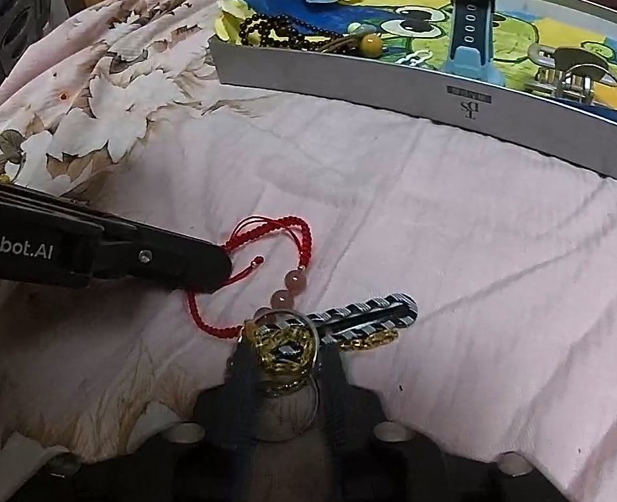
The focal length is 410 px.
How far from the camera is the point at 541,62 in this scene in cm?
18.8

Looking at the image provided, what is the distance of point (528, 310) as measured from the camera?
0.414 feet

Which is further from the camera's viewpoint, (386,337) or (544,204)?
(544,204)

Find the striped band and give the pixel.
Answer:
[369, 314]

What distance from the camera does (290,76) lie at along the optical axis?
234 mm

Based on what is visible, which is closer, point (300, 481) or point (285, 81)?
point (300, 481)

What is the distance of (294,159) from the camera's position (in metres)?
0.194

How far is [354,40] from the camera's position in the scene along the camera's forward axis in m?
0.255

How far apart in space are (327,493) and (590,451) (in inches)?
3.19

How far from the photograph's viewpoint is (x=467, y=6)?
0.546 ft

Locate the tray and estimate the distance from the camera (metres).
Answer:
(425, 102), 0.200 metres

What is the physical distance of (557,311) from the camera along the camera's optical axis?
0.405ft

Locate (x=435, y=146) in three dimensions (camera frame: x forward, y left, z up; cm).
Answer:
(19.1, -6.4, 5.2)

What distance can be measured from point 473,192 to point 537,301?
0.193 ft

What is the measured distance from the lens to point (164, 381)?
4.98 inches

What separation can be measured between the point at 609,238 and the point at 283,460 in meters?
0.155

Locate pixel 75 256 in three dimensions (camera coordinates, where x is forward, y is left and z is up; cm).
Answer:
(9.3, 6.0, -0.1)

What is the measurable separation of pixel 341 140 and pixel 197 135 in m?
0.083

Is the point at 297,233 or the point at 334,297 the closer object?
the point at 334,297
